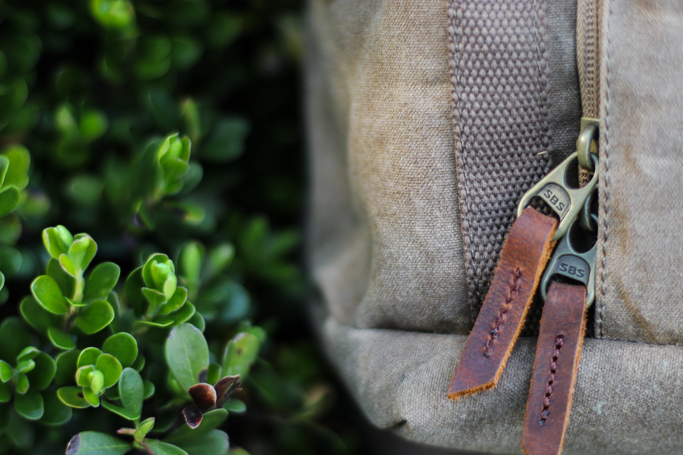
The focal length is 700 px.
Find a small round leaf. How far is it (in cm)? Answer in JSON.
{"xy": [132, 391], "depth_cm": 17.8}
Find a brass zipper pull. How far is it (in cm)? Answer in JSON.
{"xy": [518, 279], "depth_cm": 18.3}
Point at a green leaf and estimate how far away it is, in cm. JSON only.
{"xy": [186, 354], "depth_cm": 18.5}
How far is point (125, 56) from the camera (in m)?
0.228
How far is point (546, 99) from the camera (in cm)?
18.9
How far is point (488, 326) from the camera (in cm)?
18.4
